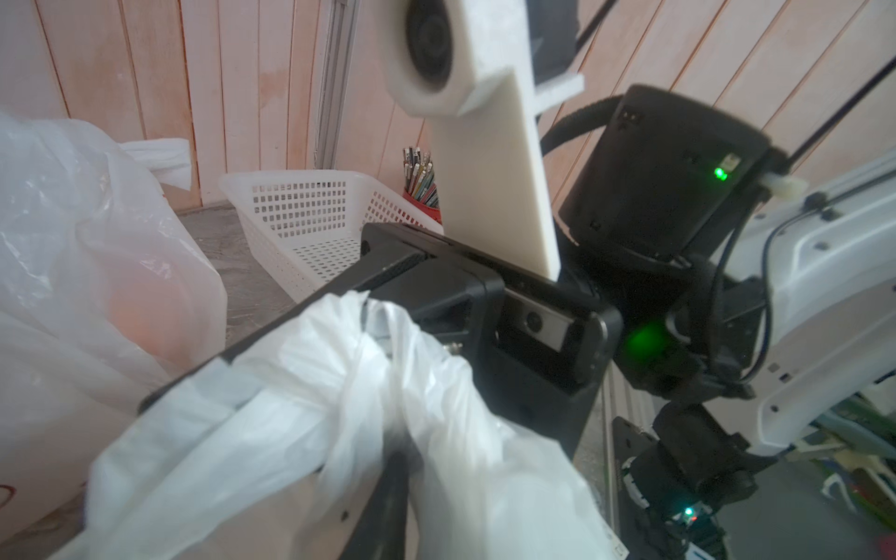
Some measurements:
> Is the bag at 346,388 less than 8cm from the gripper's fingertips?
yes
